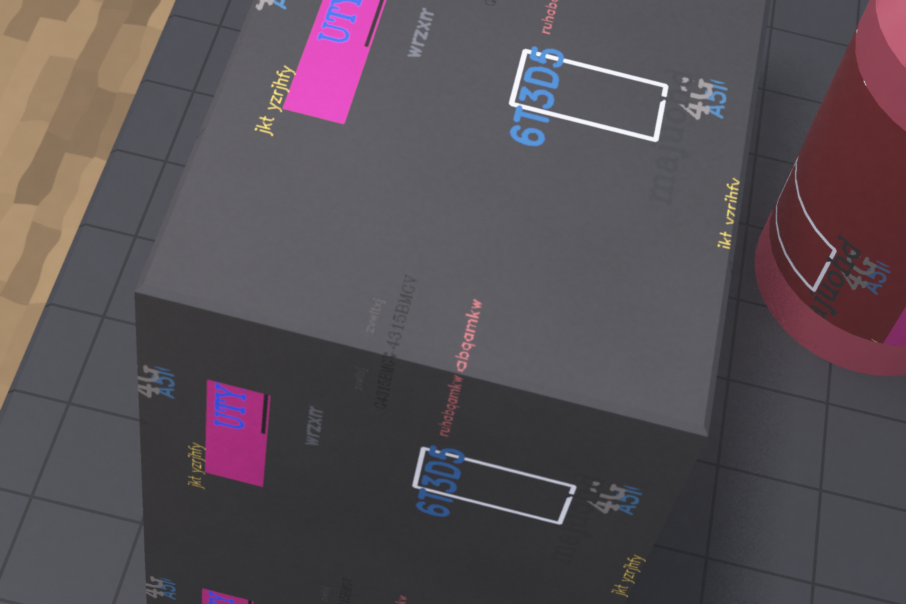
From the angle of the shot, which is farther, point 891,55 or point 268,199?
point 891,55

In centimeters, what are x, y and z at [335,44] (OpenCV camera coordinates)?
(-1.5, -3.2, 20.9)

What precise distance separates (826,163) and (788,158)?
0.260ft

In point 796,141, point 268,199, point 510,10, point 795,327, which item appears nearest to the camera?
point 268,199

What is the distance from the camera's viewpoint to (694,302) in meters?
0.193

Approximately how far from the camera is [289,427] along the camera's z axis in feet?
0.659

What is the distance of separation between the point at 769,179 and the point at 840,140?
0.267 ft

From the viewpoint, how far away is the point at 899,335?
1.457 feet

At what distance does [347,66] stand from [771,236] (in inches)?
10.81

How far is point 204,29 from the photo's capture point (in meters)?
0.501

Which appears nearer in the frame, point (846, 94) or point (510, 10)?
point (510, 10)

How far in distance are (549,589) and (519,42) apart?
0.071 metres

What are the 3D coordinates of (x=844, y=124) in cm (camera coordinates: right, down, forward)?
(9.6, -4.4, 41.2)

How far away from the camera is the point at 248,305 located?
18.5 centimetres

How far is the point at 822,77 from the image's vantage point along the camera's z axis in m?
0.523

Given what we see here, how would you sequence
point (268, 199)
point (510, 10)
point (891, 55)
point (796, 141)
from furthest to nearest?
point (796, 141)
point (891, 55)
point (510, 10)
point (268, 199)

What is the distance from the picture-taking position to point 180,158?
1.547ft

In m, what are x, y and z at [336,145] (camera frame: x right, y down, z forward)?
(-0.014, -0.019, 0.200)

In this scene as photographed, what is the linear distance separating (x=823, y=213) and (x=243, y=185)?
0.264 metres

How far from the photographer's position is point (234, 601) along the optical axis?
9.58 inches

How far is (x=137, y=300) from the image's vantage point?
0.186 m

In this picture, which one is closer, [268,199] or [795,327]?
[268,199]

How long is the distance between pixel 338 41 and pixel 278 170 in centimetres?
2.2
